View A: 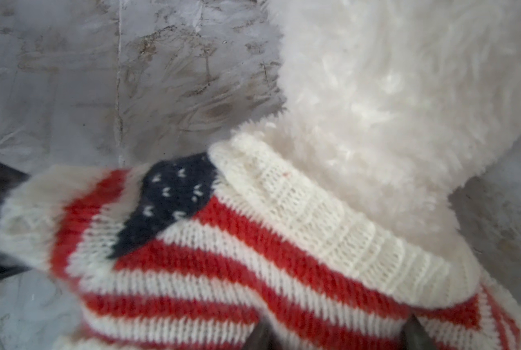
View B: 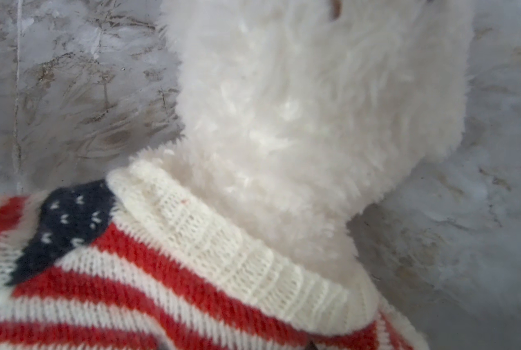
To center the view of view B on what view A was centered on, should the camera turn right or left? left
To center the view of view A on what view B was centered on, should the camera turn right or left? right
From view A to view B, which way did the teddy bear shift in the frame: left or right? left
